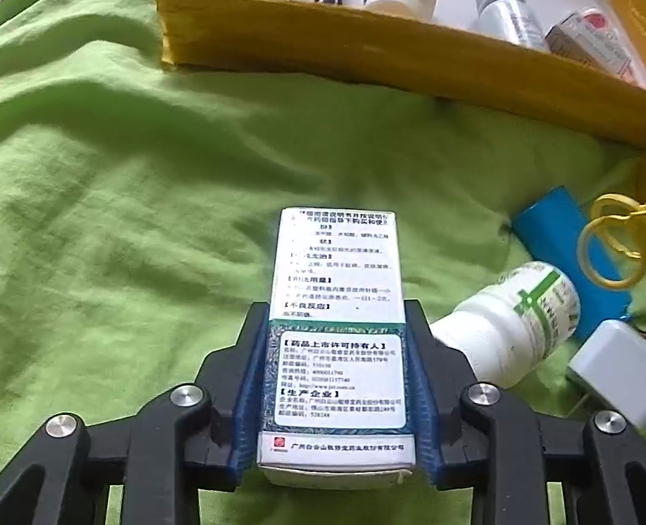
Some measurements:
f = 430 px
If I'm looking through this camera, how far away is the green bedcover at <75, 178>? Answer: Approximately 0.133 meters
please estimate depth for the point at <412, 66> Answer: Approximately 0.165 meters
Camera distance of the yellow tray at <411, 52>? Answer: Approximately 0.158 meters
What's the distance between the yellow tray at <411, 52> and the white medicine box at <337, 316>? Answer: Approximately 0.117 meters
Depth to the point at <170, 436>, please. Answer: Approximately 0.069 meters
